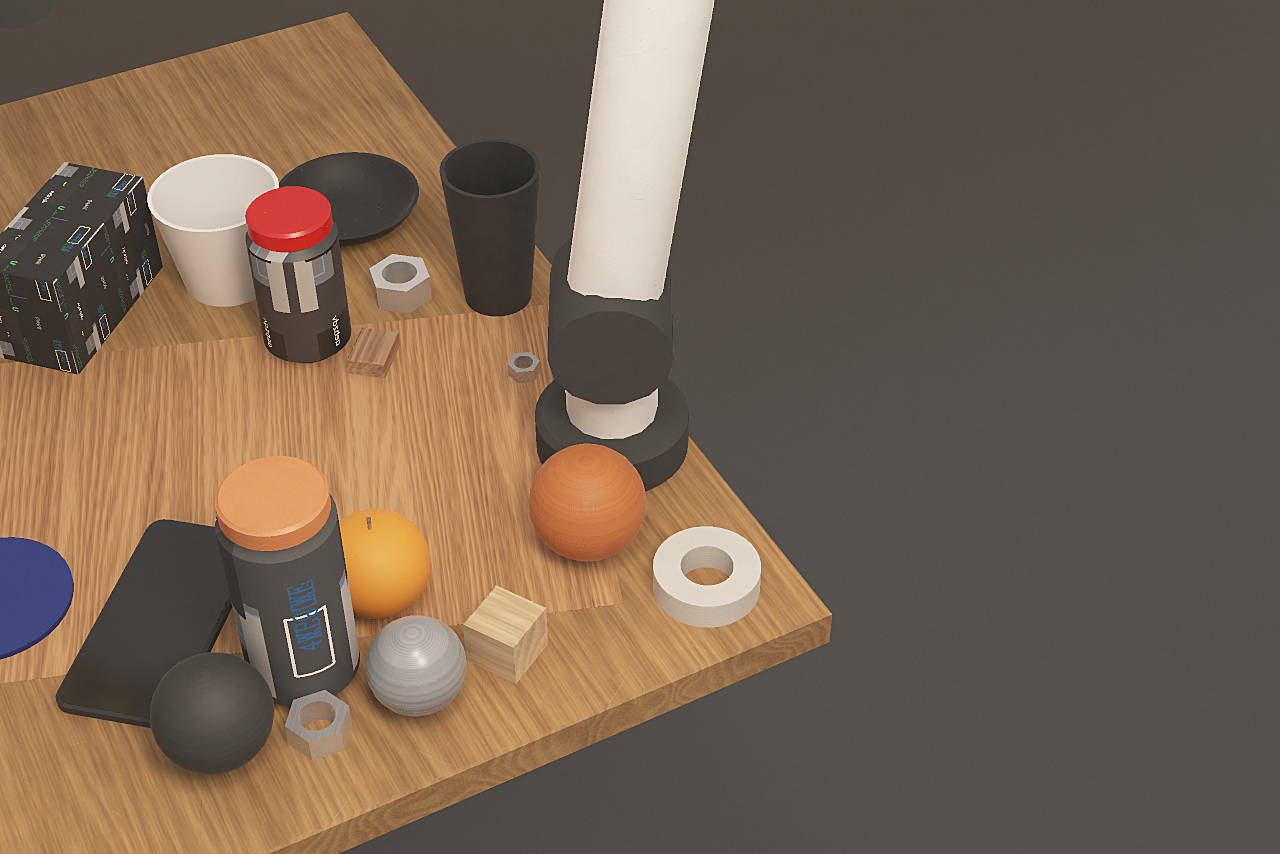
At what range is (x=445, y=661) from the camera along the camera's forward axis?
1.051m

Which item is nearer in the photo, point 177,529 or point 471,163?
point 177,529

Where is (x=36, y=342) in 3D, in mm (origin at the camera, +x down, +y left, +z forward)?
(-57, 408, 1281)

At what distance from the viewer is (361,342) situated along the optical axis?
1294 millimetres

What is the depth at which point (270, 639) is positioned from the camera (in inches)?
40.91

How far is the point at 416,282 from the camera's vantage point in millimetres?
1332

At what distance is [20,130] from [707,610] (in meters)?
0.739

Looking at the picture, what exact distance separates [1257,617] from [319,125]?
4.016 ft

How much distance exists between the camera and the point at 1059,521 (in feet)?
7.352

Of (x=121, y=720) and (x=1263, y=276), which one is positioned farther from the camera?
(x=1263, y=276)

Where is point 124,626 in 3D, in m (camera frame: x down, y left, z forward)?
(0.118, 0.304, 1.119)

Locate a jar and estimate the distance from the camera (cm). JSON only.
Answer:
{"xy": [297, 274], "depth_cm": 124.0}

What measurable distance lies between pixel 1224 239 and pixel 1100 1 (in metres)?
0.631

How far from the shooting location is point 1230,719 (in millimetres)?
2029

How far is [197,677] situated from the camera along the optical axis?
101.7 cm

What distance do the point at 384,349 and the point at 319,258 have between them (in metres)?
0.084

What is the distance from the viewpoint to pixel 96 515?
119.6 cm

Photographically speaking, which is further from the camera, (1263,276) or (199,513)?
(1263,276)

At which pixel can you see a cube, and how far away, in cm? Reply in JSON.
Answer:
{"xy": [505, 634], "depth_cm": 108.0}
